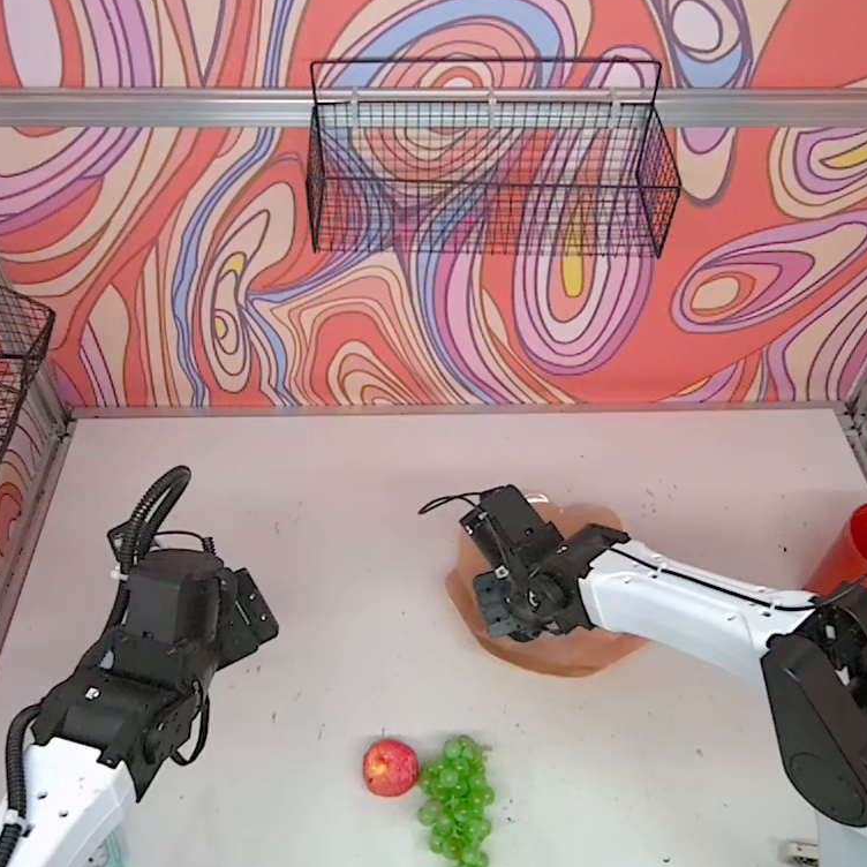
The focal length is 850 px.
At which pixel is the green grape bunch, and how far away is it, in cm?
(454, 784), 82.5 cm
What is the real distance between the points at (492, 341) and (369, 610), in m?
0.421
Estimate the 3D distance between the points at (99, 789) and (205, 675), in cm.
14.7
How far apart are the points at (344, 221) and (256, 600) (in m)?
0.550
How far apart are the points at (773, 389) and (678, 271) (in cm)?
28.0
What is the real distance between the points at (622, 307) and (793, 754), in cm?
74.8
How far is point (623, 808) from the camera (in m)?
0.875
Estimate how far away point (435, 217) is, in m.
1.058
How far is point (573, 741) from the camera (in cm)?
92.1
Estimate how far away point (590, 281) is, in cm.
113.1
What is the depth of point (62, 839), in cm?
47.8
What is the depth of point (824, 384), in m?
1.276
